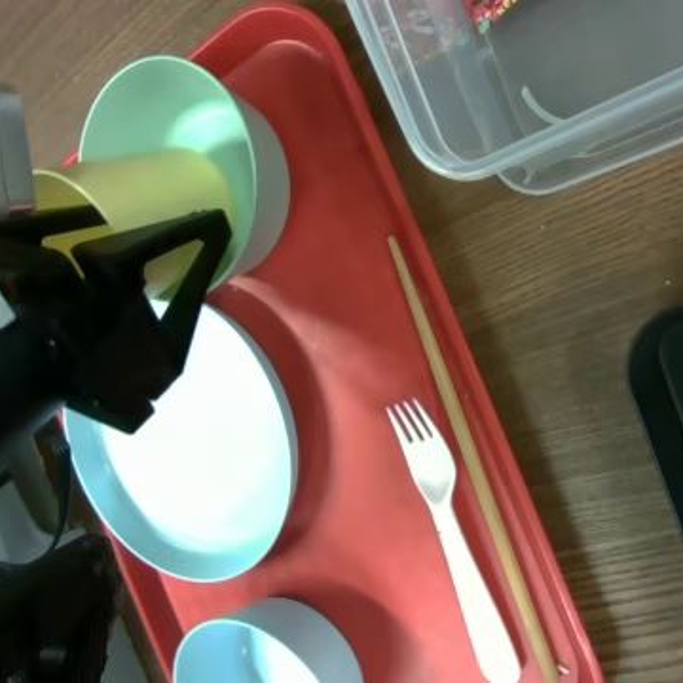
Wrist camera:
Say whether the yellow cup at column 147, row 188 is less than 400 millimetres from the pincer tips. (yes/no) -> yes
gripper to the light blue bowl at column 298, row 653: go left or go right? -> left
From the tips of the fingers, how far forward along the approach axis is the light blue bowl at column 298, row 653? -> 6.2 inches
